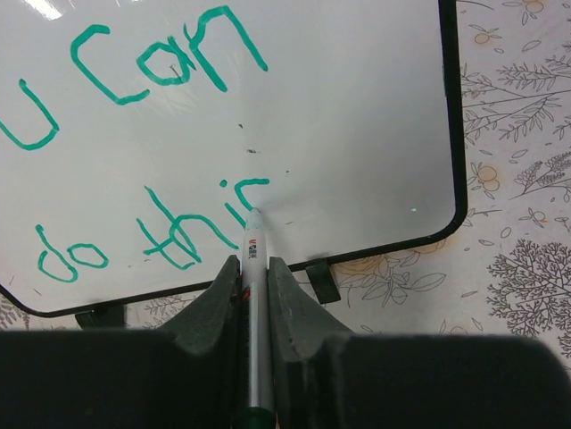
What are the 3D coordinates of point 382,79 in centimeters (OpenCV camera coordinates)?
(3.8, -5.4, 15.8)

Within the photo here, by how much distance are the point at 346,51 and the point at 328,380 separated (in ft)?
0.449

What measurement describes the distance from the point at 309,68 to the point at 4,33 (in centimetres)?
12.4

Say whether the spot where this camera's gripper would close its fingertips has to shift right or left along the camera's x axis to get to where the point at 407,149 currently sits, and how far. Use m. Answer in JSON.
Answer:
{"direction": "right", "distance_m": 0.065}

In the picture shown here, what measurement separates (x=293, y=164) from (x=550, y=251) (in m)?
0.157

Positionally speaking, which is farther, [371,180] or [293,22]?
[371,180]

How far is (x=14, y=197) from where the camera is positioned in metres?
0.201

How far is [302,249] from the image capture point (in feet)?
0.717

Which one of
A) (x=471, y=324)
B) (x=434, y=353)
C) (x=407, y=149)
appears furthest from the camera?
(x=471, y=324)

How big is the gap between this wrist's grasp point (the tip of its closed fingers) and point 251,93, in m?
0.072

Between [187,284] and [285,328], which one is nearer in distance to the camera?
[285,328]

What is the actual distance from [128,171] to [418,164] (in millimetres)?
140

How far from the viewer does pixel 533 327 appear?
21.6 cm

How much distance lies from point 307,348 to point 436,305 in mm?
186

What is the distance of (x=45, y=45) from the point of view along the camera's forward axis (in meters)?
0.151

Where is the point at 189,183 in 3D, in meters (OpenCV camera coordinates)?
(-0.049, -0.016, 0.192)

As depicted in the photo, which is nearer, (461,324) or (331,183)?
(331,183)

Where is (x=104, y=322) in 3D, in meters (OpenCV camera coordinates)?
(-0.125, 0.074, 0.257)

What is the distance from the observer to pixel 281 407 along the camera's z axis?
78mm

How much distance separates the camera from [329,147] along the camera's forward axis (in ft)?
0.583

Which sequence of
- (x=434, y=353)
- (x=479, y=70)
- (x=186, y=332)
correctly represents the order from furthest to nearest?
(x=479, y=70), (x=186, y=332), (x=434, y=353)

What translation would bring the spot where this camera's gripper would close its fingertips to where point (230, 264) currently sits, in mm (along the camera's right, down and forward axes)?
(-8, -3, -20)

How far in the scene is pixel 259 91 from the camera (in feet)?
0.531

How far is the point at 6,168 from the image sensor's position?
0.189 metres

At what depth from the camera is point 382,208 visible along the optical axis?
199mm

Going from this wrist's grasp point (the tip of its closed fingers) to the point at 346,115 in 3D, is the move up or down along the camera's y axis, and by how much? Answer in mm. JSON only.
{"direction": "up", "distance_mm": 62}

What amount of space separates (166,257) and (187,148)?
77mm
